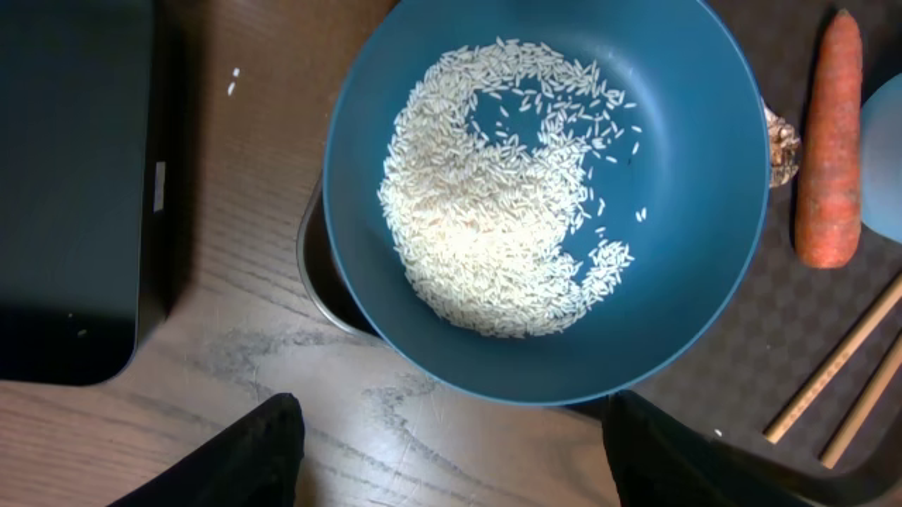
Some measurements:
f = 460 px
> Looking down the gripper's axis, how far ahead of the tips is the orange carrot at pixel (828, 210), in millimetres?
Along the gripper's pointing direction, the orange carrot at pixel (828, 210) lies ahead of the fingertips by 164 mm.
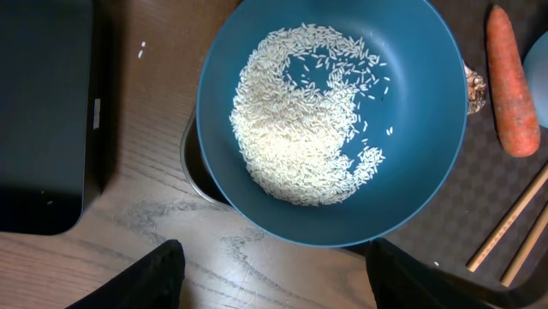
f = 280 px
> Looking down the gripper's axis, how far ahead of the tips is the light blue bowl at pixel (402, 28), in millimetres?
Along the gripper's pointing direction, the light blue bowl at pixel (402, 28) lies ahead of the fingertips by 167 mm.
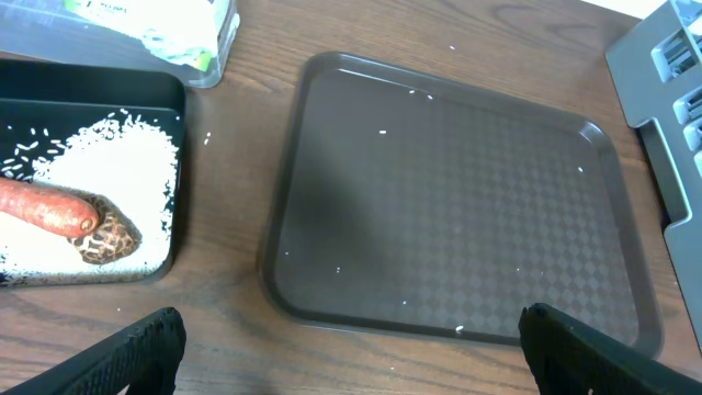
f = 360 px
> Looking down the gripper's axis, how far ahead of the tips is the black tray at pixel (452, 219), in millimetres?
Along the gripper's pointing direction, the black tray at pixel (452, 219) lies ahead of the fingertips by 252 mm.
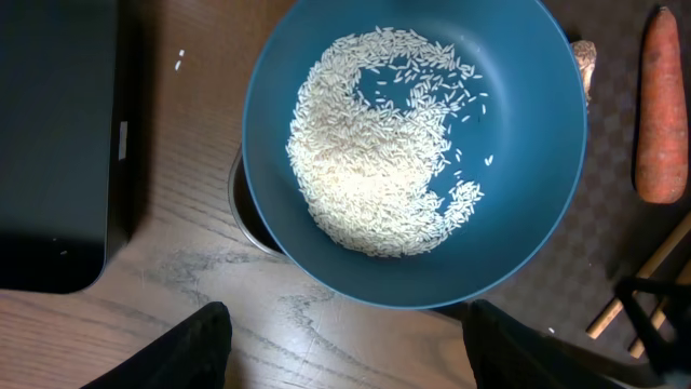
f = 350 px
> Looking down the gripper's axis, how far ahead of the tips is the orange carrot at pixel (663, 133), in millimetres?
Along the gripper's pointing direction, the orange carrot at pixel (663, 133) lies ahead of the fingertips by 164 mm.
